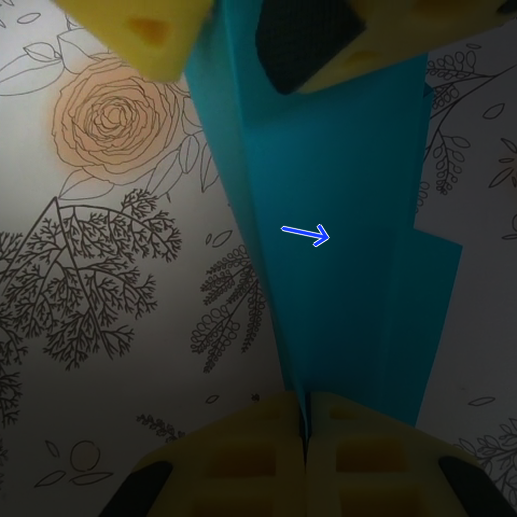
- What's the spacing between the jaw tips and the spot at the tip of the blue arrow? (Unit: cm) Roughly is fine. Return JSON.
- {"result_cm": 4}
